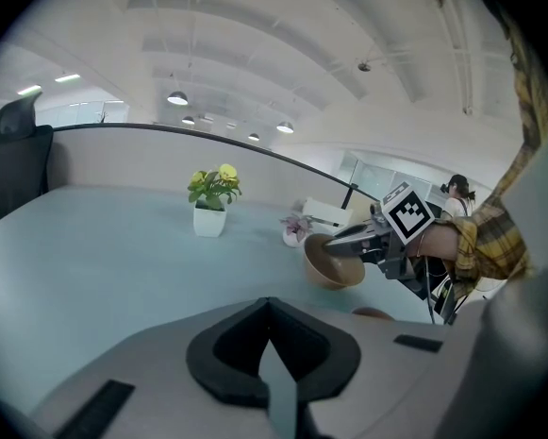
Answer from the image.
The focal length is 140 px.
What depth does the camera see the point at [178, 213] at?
35.0 cm from the camera.
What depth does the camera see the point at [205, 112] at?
431.9 cm from the camera.
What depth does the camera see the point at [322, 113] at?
380.4 cm from the camera.
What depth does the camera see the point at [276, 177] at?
71.2 cm from the camera.
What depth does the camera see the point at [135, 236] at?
20.7 cm from the camera.
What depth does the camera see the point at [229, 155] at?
56.7 cm from the camera.
